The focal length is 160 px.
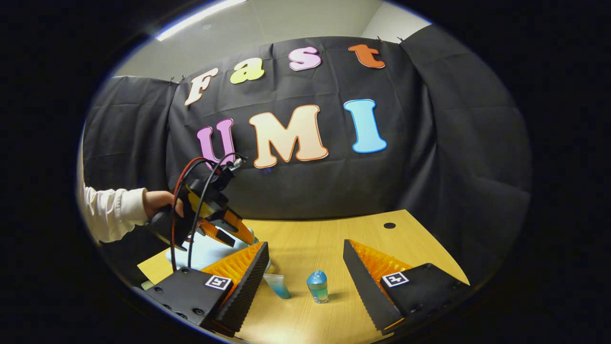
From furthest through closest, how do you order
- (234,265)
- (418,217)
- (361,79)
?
(418,217) > (361,79) > (234,265)

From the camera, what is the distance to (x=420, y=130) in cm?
59.5

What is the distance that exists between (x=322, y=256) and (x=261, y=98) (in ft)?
2.902

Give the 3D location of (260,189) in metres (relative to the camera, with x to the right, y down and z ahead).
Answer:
(-0.235, 0.073, 0.782)

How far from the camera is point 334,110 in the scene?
66.8 cm

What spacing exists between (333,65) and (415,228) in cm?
100.9

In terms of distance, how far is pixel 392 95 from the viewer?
587 mm

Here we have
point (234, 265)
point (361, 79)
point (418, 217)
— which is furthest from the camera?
point (418, 217)

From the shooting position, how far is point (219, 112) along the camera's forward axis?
2.378 feet

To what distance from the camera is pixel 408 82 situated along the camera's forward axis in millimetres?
543

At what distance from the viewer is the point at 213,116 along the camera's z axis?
2.400 ft

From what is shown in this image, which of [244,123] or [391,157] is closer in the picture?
[391,157]

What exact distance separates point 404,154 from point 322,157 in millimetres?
420

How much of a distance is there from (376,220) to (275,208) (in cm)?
52.8

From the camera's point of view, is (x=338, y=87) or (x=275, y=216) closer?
(x=338, y=87)

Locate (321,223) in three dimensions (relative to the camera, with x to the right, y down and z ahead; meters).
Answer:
(0.084, 0.261, 0.730)

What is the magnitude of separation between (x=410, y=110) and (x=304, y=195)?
2.512ft

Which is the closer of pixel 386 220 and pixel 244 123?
pixel 386 220

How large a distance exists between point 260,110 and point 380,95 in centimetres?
63.3

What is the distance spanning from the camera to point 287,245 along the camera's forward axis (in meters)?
0.577

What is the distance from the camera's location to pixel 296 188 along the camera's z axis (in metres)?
0.753

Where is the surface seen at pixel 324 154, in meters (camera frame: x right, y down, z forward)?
(0.090, -0.124, 0.707)

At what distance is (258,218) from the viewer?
0.851 meters
